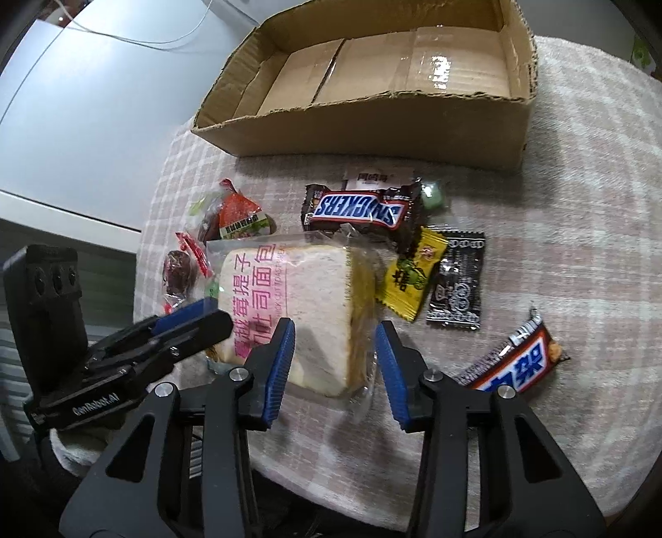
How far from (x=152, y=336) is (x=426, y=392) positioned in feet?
0.60

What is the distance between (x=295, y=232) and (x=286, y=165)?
0.06 meters

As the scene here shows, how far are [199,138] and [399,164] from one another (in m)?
0.30

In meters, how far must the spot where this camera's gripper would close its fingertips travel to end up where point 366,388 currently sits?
0.04

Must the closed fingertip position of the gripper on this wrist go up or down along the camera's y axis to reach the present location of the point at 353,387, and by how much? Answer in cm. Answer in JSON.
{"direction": "down", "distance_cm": 2.8}

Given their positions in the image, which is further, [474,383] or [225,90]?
[225,90]

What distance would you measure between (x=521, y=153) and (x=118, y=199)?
0.52 meters

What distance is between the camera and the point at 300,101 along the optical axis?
0.20m

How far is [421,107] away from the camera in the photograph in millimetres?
89

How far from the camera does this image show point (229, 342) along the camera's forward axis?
14.3 centimetres

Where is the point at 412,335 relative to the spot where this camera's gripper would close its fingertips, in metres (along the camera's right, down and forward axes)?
(0.042, 0.003, 0.001)

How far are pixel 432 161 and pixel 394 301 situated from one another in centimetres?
8.8

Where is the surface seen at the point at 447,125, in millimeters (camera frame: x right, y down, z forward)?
(53, -62, 96)

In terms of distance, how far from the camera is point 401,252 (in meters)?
0.13

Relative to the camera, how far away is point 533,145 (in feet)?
0.36

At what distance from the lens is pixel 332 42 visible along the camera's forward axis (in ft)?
0.66

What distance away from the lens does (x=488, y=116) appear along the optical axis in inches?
3.06

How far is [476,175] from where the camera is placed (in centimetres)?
12.7

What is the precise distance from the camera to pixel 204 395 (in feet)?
0.22

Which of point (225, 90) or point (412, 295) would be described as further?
point (225, 90)

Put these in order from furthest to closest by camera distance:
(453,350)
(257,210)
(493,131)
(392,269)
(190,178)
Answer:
1. (190,178)
2. (257,210)
3. (392,269)
4. (453,350)
5. (493,131)

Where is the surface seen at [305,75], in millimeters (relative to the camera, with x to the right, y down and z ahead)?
(-27, -189, 208)

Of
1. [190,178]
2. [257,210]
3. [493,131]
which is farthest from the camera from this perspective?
[190,178]

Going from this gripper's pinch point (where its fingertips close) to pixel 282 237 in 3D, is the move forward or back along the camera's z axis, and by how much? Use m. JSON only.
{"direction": "forward", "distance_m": 0.057}

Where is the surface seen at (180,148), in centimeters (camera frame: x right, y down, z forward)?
(-25.0, -18.5, 33.4)

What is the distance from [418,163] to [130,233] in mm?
457

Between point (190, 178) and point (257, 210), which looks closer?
point (257, 210)
